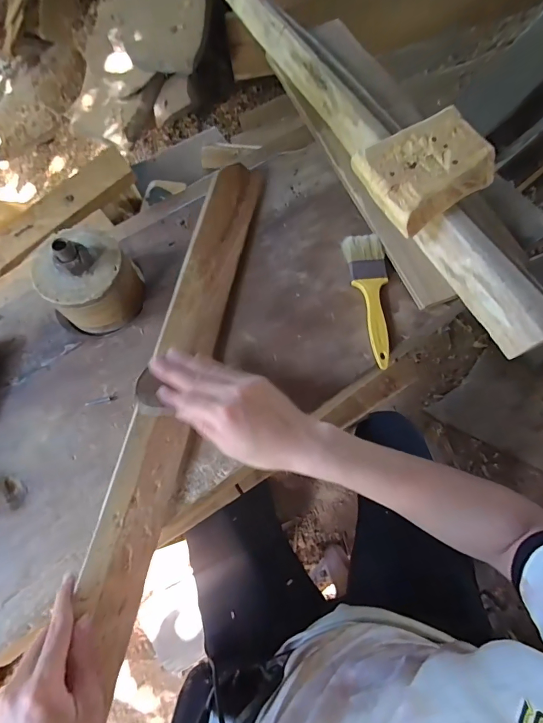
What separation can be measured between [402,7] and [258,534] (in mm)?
2200

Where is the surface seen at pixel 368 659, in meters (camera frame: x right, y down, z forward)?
(0.099, 0.305, 0.405)

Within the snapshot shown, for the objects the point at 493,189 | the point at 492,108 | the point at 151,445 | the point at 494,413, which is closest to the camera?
the point at 151,445

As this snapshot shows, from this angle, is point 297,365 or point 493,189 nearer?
point 297,365

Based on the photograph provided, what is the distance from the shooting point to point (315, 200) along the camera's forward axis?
1.812ft

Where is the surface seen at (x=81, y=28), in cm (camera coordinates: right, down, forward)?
(-81.6, -142.8, 169.9)

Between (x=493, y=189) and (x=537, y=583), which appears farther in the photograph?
(x=493, y=189)

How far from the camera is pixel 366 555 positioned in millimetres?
666

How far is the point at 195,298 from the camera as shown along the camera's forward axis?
474 mm

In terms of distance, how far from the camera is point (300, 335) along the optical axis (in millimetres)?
481

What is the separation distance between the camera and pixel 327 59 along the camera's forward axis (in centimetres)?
60.2

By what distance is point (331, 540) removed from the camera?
1.08m

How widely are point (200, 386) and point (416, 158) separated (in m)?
0.35

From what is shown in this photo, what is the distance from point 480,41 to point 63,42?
5.762 feet

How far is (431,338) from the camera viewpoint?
4.150 ft

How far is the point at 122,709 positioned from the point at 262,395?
1082 mm

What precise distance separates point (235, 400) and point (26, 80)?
2326 mm

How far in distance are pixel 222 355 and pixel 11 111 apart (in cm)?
224.3

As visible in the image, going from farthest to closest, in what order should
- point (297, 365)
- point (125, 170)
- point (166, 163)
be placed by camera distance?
point (166, 163)
point (125, 170)
point (297, 365)

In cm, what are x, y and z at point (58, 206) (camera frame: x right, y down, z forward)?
(-32.9, -24.0, 61.2)

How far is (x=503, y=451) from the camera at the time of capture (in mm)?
1114

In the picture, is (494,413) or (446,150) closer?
(446,150)

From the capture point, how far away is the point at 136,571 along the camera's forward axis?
387mm
